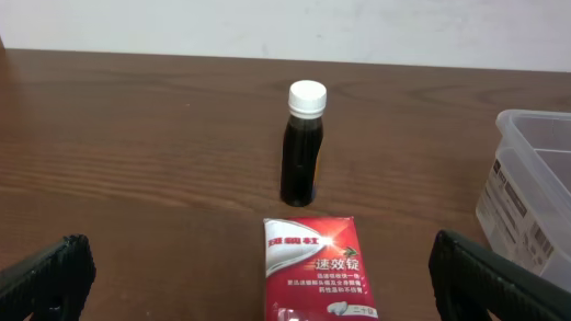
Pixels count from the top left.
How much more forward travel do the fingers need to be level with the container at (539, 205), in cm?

Around 11cm.

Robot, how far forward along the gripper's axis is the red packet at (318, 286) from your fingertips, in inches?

Around 3in.

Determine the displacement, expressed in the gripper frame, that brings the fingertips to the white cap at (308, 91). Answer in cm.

4cm right, 3cm down, 19cm forward.

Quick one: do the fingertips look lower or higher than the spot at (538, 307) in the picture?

Higher.

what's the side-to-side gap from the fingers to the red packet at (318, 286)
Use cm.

4cm right.

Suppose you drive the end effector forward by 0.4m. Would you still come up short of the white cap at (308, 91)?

No.

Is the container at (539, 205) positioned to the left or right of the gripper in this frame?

Right.

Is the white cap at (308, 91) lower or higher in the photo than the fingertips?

Higher.

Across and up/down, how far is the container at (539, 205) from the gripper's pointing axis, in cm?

19cm right, 8cm down.

